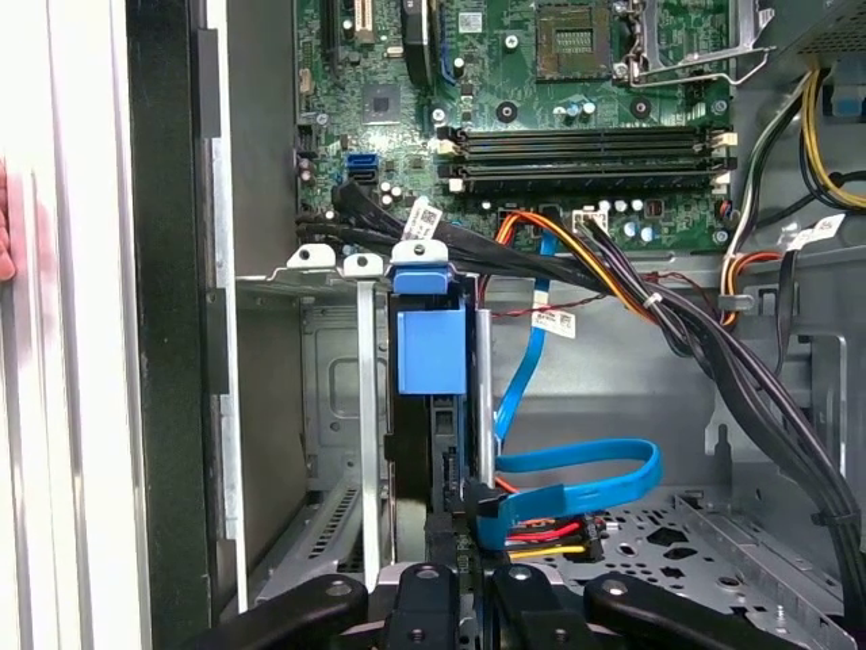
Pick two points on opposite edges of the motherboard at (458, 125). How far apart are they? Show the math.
Physical size ~ 24.1 cm
Edges: (297, 125), (728, 125)
Size in the image = 728 - 297 = 431 px
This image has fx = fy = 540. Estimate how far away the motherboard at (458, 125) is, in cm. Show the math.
Distance = focal length * physical size / size in the image = 540 * 24.1 / 431 = 30.2 cm
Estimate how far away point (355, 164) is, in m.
0.30
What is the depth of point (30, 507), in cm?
34.3
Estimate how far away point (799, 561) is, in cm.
24.6
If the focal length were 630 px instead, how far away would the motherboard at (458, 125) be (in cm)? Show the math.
Distance = focal length * physical size / size in the image = 630 * 24.1 / 431 = 35.2 cm
